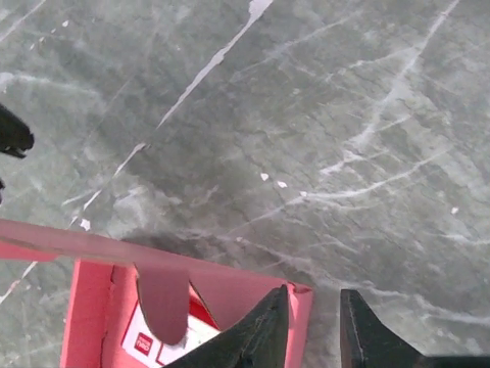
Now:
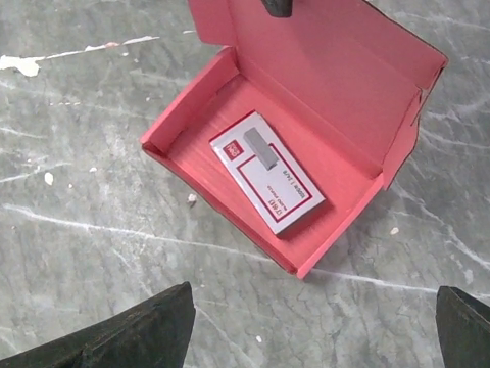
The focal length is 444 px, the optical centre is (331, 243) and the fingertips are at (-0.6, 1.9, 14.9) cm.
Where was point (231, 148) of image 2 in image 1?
[141, 343]
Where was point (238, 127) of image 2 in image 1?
[136, 317]
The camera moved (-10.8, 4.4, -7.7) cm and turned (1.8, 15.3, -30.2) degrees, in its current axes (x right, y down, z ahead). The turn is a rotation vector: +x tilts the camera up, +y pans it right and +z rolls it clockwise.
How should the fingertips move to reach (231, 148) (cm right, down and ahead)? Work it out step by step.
Same point in image 1: (141, 343)
Lens distortion: small
Without the rotation = (141, 343) rotated by (-1.8, -15.3, 30.2) degrees = (-53, 212)
Shift in x = -53 - 231 = -284 px
Pixels from centre = -53 - 331 = -384 px
Depth = (focal length * move right - pixels from centre * move ahead) / shift = (444 * (-10.8) - (-384) * (-7.7)) / (-284) = (-4795.2 - 2956.8) / (-284) = -7752 / (-284) = 27.3 cm
Right of the camera = (x - centre x) * depth / focal length = (231 - 331) * 27.3 / 444 = -6.1 cm
Down from the camera = (y - centre y) * depth / focal length = (148 - 243) * 27.3 / 444 = -5.8 cm
Offset = (right, down, depth) - fingertips = (-6.1, -5.8, 27.3) - (-0.6, 1.9, 14.9) = (-5.5, -7.7, 12.4) cm
Between the fingers? no
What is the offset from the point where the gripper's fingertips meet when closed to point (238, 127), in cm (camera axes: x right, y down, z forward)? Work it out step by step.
Same point in image 1: (136, 317)
Lens distortion: small
Without the rotation = (136, 317) rotated by (-1.8, -15.3, 30.2) degrees = (-42, 183)
Shift in x = -42 - 238 = -280 px
Pixels from centre = -42 - 331 = -373 px
Depth = (focal length * move right - pixels from centre * move ahead) / shift = (444 * (-10.8) - (-373) * (-7.7)) / (-280) = (-4795.2 - 2872.1) / (-280) = -7667.3 / (-280) = 27.4 cm
Right of the camera = (x - centre x) * depth / focal length = (238 - 331) * 27.4 / 444 = -5.7 cm
Down from the camera = (y - centre y) * depth / focal length = (127 - 243) * 27.4 / 444 = -7.2 cm
Offset = (right, down, depth) - fingertips = (-5.7, -7.2, 27.4) - (-0.6, 1.9, 14.9) = (-5.1, -9.1, 12.5) cm
Between the fingers? no
